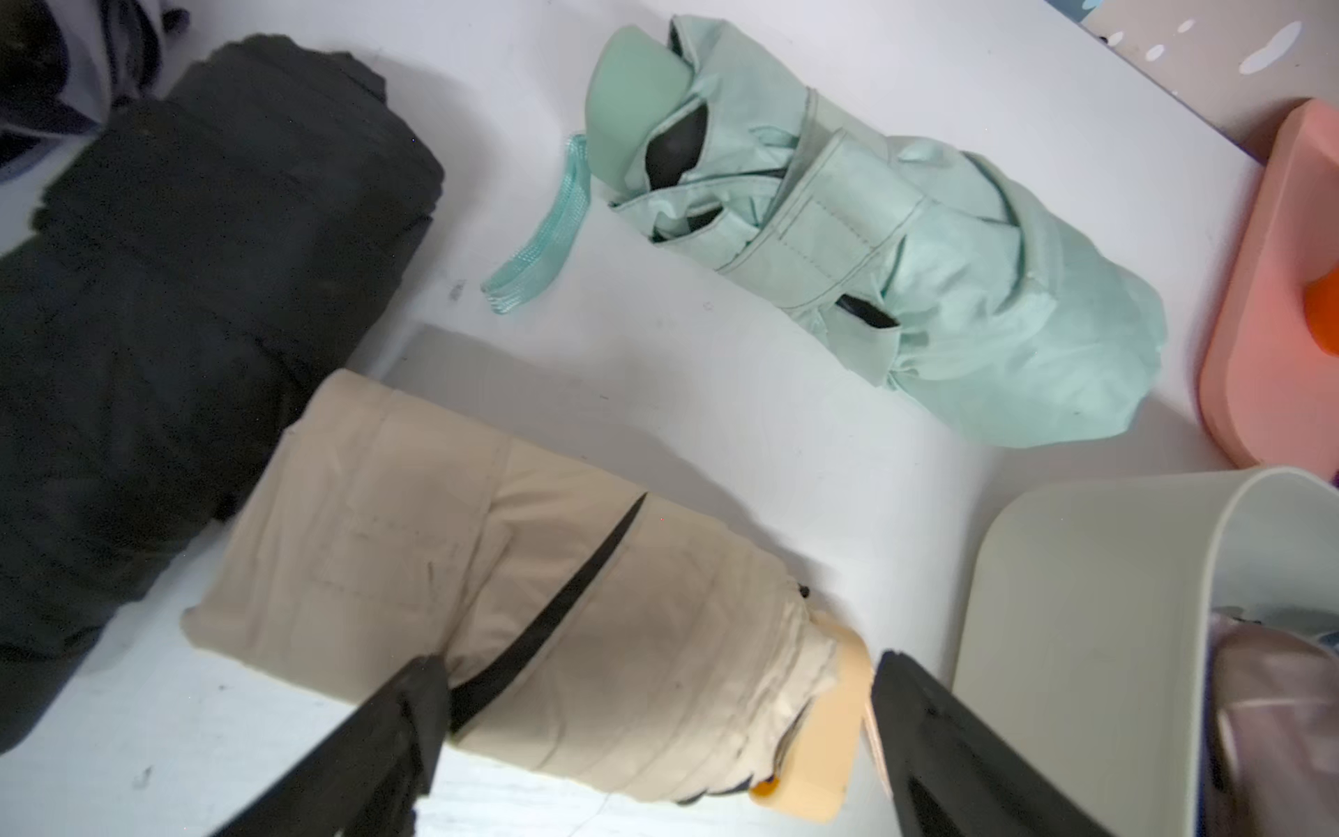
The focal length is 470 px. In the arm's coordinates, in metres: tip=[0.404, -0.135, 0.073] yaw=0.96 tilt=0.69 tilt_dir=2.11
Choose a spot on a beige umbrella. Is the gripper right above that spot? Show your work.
Beige umbrella: pixel (542, 602)
Spot straight below the gripper: (636, 643)
Gap right in the picture ≈ -0.022 m
Gap up in the picture ≈ 0.011 m
Picture right, in the arm's axes = (cos(yaw), sin(yaw)) = (cos(0.96), sin(0.96)) = (0.574, 0.819)
Picture up, in the arm's axes = (-sin(yaw), cos(yaw)) = (-0.819, 0.574)
Move = gap right * picture right + gap up * picture up = -0.022 * (0.574, 0.819) + 0.011 * (-0.819, 0.574) = (-0.022, -0.012) m
Goal = tip + move = (0.404, -0.135) + (-0.022, -0.012) = (0.382, -0.147) m
Length of the move = sqrt((-0.022)^2 + (-0.012)^2) = 0.025 m
Lined up (within 0.02 m)? 0.025 >= 0.02, so no
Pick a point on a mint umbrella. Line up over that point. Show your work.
Mint umbrella: pixel (905, 267)
Spot straight below the gripper: (636, 643)
Gap right in the picture ≈ 0.071 m
Gap up in the picture ≈ 0.092 m
Picture right, in the arm's axes = (cos(yaw), sin(yaw)) = (cos(0.96), sin(0.96)) = (0.574, 0.819)
Picture up, in the arm's axes = (-sin(yaw), cos(yaw)) = (-0.819, 0.574)
Move = gap right * picture right + gap up * picture up = 0.071 * (0.574, 0.819) + 0.092 * (-0.819, 0.574) = (-0.035, 0.111) m
Goal = tip + move = (0.404, -0.135) + (-0.035, 0.111) = (0.369, -0.024) m
Length of the move = sqrt((-0.035)^2 + 0.111^2) = 0.116 m
Already lined up (within 0.02 m)? 0.116 >= 0.02, so no
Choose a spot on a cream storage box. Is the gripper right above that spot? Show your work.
Cream storage box: pixel (1086, 616)
Spot straight below the gripper: (636, 643)
Gap right in the picture ≈ 0.140 m
Gap up in the picture ≈ -0.002 m
Picture right, in the arm's axes = (cos(yaw), sin(yaw)) = (cos(0.96), sin(0.96)) = (0.574, 0.819)
Picture up, in the arm's axes = (-sin(yaw), cos(yaw)) = (-0.819, 0.574)
Move = gap right * picture right + gap up * picture up = 0.140 * (0.574, 0.819) + (-0.002) * (-0.819, 0.574) = (0.082, 0.114) m
Goal = tip + move = (0.404, -0.135) + (0.082, 0.114) = (0.486, -0.021) m
Length of the move = sqrt(0.082^2 + 0.114^2) = 0.140 m
Lined up (within 0.02 m)? 0.140 >= 0.02, so no
